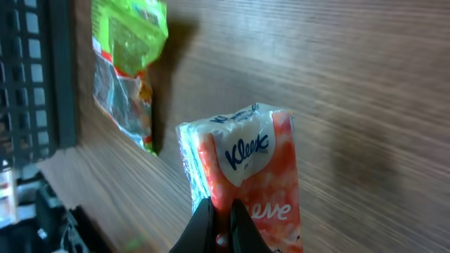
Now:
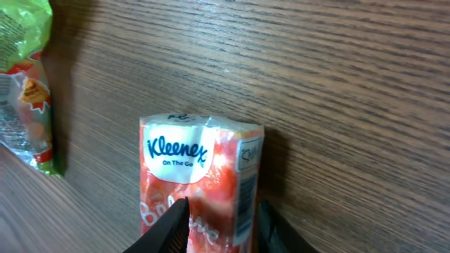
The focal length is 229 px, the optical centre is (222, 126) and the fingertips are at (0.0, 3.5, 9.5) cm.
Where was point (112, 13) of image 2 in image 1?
[208, 33]
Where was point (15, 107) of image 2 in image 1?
[135, 102]
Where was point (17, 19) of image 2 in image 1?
[145, 40]
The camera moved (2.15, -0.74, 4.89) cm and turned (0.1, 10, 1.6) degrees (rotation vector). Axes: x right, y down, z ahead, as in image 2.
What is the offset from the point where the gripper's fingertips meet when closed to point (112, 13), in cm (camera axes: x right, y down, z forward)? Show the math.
Match in image 1: (208, 33)
Lens distortion: small
With the camera's turn undone = (208, 33) rotated by (-0.1, -10, -1.6) degrees = (164, 32)
Parallax in x = 164 - 112 = 52 px
Pixels from centre = 164 - 222 = -58 px
Depth = (focal length × move right - pixels from centre × move ahead) / parallax = (229 × 2.15 - (-58) × 4.89) / 52 = (492.35 - (-283.62)) / 52 = 775.97 / 52 = 14.9 cm
Right of the camera ≈ -7.3 cm
Down from the camera ≈ -7.5 cm
From the fingertips = (right, down, depth) - fingertips = (-7.3, -7.5, 14.9) - (0.0, 3.5, 9.5) = (-7.3, -11.0, 5.4) cm
Between the fingers? no
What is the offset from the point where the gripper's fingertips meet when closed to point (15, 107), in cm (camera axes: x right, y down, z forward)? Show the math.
Match in image 1: (135, 102)
Lens distortion: small
With the camera's turn undone = (135, 102) rotated by (-0.1, -10, -1.6) degrees = (85, 104)
Parallax in x = 85 - 15 = 70 px
Pixels from centre = 85 - 222 = -137 px
Depth = (focal length × move right - pixels from centre × move ahead) / parallax = (229 × 2.15 - (-137) × 4.89) / 70 = (492.35 - (-669.93)) / 70 = 1162.28 / 70 = 16.6 cm
Right of the camera ≈ -15.2 cm
Down from the camera ≈ -1.4 cm
From the fingertips = (right, down, depth) - fingertips = (-15.2, -1.4, 16.6) - (0.0, 3.5, 9.5) = (-15.2, -4.9, 7.1) cm
Between the fingers? no
